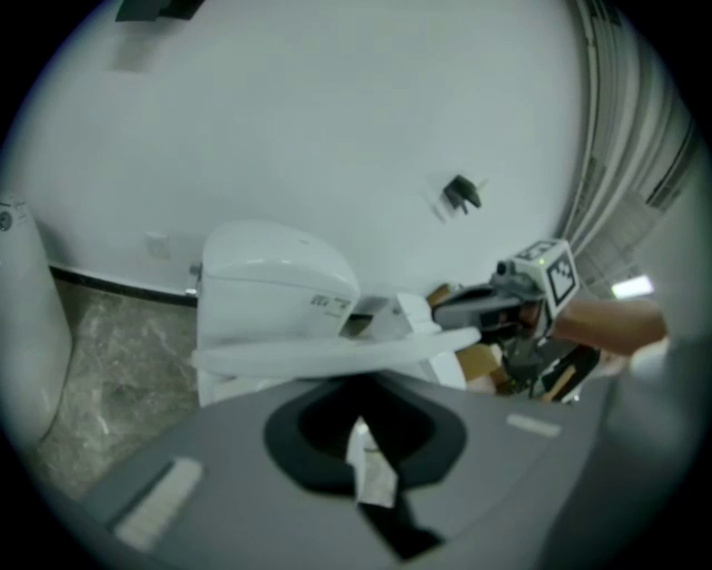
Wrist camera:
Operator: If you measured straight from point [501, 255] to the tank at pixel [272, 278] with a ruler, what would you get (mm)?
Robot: around 2017 millimeters
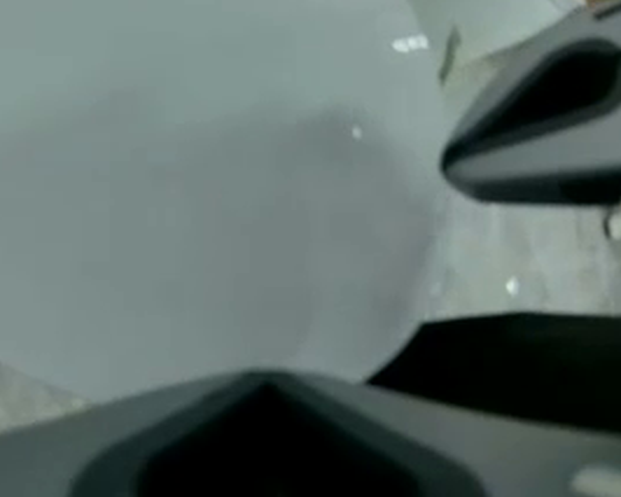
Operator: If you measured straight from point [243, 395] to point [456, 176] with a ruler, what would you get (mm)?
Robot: around 122 millimeters
